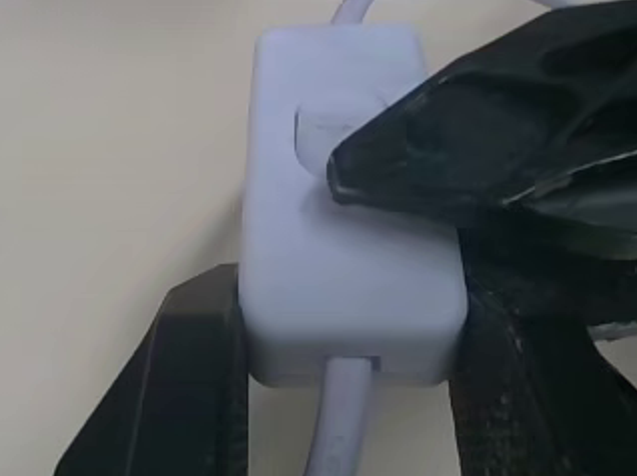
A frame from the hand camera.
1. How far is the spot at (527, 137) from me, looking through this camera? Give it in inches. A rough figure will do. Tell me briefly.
That's 3 in.
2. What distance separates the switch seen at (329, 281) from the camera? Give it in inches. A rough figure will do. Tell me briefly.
That's 3 in.
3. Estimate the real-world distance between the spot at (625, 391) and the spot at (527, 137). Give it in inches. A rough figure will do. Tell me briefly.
approx 1 in
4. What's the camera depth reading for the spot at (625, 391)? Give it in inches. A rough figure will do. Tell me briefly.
Around 3 in.
